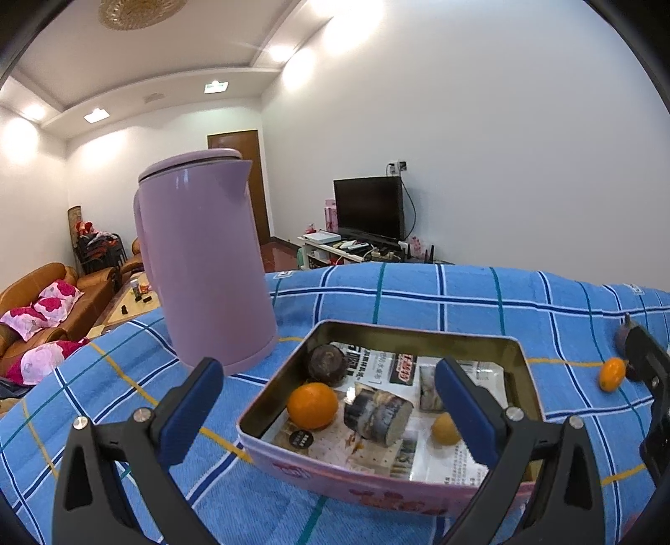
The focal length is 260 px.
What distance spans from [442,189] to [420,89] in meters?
0.713

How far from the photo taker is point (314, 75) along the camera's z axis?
2.102m

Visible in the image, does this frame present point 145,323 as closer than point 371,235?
Yes

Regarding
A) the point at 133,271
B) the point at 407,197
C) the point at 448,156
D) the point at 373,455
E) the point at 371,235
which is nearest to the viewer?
the point at 373,455

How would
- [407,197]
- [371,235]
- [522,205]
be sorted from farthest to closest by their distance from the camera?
[371,235] > [407,197] > [522,205]

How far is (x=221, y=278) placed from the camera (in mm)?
232

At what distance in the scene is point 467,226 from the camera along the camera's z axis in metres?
1.334

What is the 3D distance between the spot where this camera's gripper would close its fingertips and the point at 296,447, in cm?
10.0

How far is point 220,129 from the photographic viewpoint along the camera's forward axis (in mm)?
3431

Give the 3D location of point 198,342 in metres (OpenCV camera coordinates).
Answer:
(-0.136, 0.058, 0.240)

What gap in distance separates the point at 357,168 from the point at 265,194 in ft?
8.403

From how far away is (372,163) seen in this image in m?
1.876

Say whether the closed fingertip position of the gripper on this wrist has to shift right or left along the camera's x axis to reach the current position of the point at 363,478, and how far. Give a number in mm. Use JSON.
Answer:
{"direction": "right", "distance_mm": 18}

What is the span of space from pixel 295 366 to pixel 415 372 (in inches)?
4.56

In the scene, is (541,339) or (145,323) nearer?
(541,339)

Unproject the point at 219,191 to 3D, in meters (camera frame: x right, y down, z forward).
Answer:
(-0.100, -0.087, 0.208)

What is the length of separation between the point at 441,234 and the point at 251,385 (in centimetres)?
157.8

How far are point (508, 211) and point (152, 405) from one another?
1527mm

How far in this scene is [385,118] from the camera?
159.0 cm

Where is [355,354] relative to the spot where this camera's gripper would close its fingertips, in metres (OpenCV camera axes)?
(0.029, 0.035, 0.131)

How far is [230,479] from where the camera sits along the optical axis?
138 millimetres

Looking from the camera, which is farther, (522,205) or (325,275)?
(522,205)

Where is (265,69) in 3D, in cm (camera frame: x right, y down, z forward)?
(-89.7, -309.5, 259.9)

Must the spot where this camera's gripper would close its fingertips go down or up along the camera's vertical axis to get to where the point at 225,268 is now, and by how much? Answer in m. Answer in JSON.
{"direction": "up", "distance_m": 0.052}

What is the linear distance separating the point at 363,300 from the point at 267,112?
4.371 m

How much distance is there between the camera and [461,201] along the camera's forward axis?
1315 mm

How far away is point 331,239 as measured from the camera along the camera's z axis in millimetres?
2209
